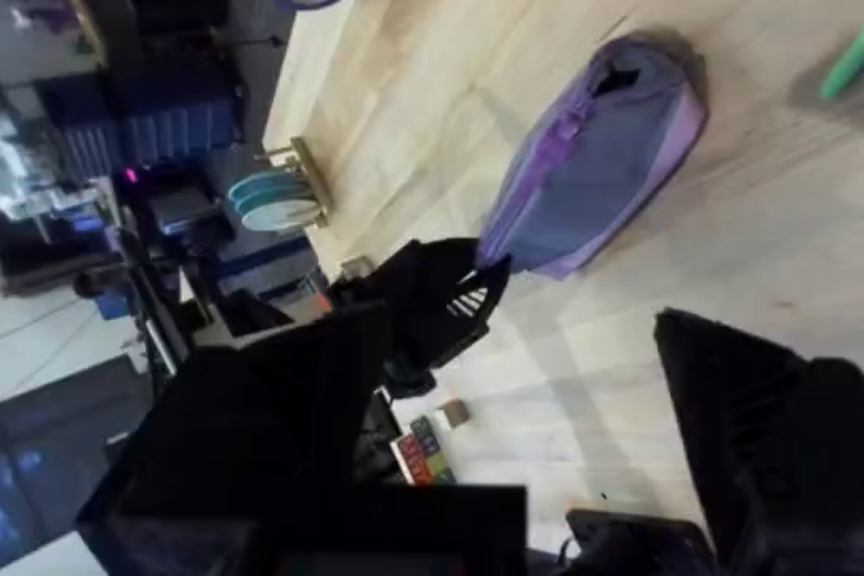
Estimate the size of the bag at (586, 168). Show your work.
Real size ≈ 16.7 cm
Edges: (512, 255), (679, 61)
Size in pixels = sqrt((679 - 512)^2 + (255 - 61)^2) = 256 px
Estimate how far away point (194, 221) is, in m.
5.349
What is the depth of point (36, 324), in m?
5.093
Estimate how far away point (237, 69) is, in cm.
376.1
